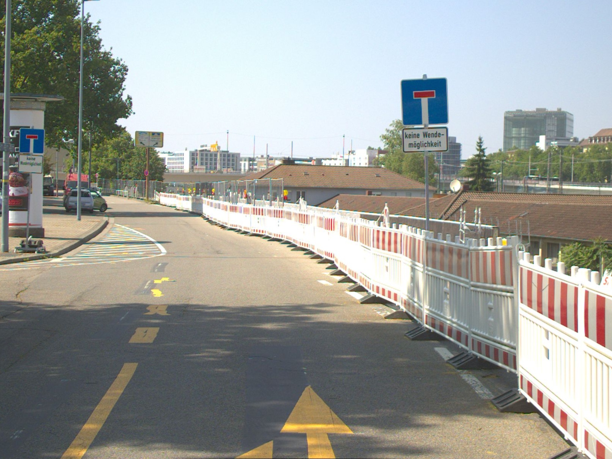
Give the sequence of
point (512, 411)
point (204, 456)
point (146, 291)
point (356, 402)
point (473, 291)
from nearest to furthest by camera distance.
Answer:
1. point (204, 456)
2. point (512, 411)
3. point (356, 402)
4. point (473, 291)
5. point (146, 291)

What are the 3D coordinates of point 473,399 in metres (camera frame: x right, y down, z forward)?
(1.26, 1.27, 9.87)

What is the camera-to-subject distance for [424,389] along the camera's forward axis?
10.4m

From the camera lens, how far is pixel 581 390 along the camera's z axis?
736 centimetres

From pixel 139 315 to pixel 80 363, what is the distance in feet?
14.3

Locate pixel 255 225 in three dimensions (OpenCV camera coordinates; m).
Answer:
(-1.86, -0.16, 48.15)

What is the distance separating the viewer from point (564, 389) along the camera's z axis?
7889mm

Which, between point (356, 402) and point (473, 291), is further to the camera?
point (473, 291)

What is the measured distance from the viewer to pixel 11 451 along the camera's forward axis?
26.2 feet

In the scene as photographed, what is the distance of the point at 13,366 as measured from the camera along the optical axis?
11.7 meters

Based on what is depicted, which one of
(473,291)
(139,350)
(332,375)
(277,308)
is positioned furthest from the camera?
(277,308)

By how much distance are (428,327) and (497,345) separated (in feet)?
13.6

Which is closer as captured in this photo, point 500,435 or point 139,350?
point 500,435

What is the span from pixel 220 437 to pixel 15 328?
7.01 meters

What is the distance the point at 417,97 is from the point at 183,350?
223 inches

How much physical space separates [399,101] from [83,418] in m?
8.82

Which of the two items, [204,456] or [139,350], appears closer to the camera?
[204,456]

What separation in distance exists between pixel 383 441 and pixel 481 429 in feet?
2.44

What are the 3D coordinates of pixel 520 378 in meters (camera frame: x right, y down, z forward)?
(1.80, 1.24, 10.98)

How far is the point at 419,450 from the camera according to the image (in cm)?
800

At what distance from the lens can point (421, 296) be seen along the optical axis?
14.9 metres

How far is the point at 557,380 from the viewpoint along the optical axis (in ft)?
26.6

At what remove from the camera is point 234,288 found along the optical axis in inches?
823
